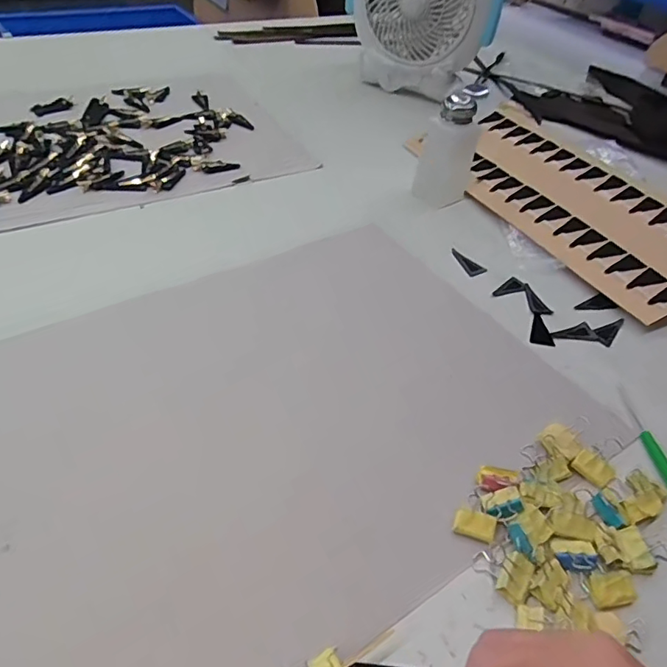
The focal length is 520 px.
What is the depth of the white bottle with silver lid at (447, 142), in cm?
65.3
